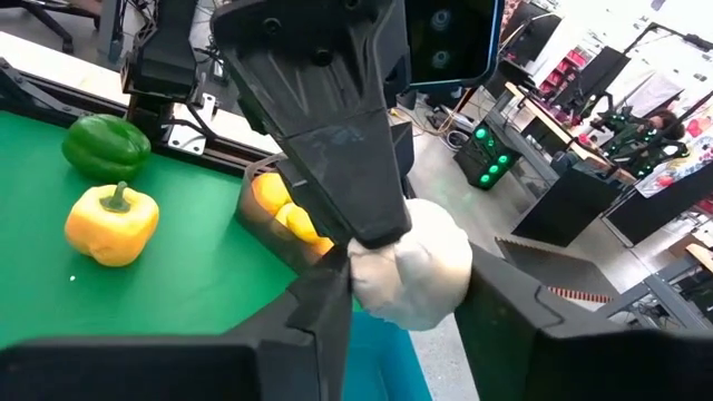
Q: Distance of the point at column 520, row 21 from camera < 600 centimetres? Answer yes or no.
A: Yes.
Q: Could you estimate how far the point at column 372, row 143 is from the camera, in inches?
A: Approximately 3.8 inches.
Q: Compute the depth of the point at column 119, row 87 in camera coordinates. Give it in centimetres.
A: Approximately 60.7 centimetres.
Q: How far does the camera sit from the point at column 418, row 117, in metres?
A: Approximately 3.965 metres.
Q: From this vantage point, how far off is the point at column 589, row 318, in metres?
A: Approximately 0.062 metres.
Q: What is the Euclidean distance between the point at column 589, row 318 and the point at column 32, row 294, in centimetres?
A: Approximately 44.0 centimetres.
